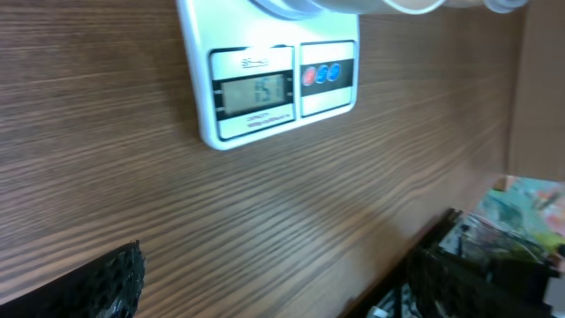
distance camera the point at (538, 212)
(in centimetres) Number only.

196.2

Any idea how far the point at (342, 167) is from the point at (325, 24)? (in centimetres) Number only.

13.9

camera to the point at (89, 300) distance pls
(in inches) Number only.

2.8

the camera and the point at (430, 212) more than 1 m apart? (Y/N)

N

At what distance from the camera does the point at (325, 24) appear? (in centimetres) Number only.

21.2

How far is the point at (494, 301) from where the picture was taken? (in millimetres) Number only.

62

